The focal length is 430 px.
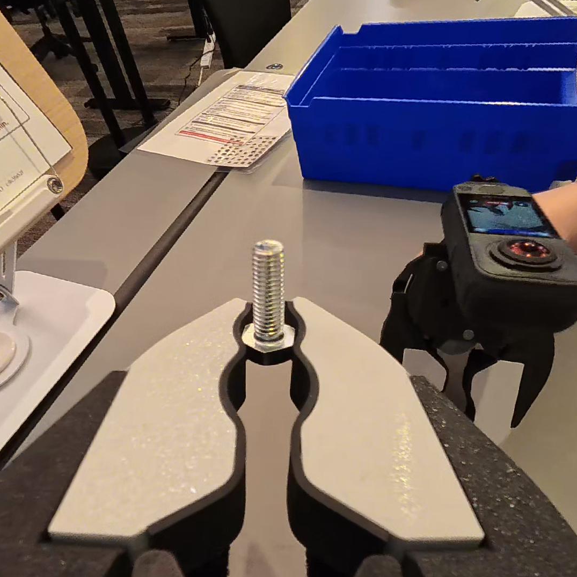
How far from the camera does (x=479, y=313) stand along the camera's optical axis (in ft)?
0.574

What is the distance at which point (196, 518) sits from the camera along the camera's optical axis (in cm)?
6.3

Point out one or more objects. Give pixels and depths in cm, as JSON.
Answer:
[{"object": "blue bin", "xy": [438, 104], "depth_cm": 42.8}, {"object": "paper sheet", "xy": [232, 118], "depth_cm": 68.9}, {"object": "white stand", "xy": [64, 330], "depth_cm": 40.7}, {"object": "silver bolt", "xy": [268, 289], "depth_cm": 10.3}]

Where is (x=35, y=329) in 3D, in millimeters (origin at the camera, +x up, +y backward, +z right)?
(-42, -413, -249)

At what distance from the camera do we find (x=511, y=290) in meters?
0.167

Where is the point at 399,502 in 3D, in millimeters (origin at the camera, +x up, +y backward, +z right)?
(-34, -66, 18)

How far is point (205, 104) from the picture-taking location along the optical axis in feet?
2.424

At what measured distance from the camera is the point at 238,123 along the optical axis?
2.223 feet

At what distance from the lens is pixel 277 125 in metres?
0.652

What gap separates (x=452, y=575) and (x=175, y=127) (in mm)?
729

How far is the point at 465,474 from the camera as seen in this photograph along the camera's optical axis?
0.072 m

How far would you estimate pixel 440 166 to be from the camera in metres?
0.476
